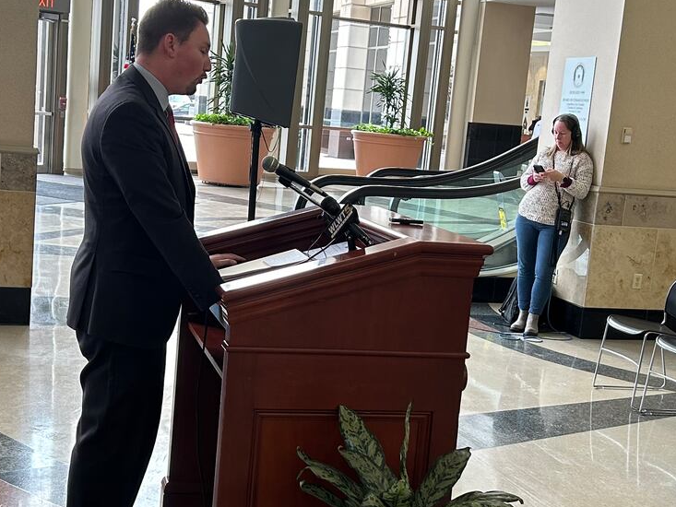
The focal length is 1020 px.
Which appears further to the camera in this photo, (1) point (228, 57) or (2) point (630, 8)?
(1) point (228, 57)

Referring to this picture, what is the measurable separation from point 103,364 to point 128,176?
56 cm

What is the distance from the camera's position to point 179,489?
353 cm

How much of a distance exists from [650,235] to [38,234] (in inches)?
210

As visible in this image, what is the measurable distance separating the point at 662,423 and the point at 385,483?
3.58 metres

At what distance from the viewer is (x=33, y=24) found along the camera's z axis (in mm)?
5917

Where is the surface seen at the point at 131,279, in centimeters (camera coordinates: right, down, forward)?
(-56, 7, 277)

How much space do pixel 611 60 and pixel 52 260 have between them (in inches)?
181

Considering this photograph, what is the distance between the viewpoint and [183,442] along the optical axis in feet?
11.5

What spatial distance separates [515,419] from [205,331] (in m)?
2.89

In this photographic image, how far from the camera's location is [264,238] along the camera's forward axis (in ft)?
11.4

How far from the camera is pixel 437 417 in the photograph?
2767 mm

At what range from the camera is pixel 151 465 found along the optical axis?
4.28 metres

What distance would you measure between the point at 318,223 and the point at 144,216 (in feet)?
3.07

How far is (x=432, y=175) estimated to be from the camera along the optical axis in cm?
972

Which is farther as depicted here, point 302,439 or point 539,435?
point 539,435

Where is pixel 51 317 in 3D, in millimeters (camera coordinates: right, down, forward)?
(-1860, 416, 6564)

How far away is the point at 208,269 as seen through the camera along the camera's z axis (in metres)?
2.65

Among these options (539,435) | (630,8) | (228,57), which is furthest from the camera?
(228,57)

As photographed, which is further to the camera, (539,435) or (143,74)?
(539,435)

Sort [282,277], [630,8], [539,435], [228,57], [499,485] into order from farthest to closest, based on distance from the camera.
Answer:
[228,57], [630,8], [539,435], [499,485], [282,277]

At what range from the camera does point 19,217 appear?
6138 mm

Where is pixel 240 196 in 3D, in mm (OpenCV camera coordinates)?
(-1348, -777, 14014)
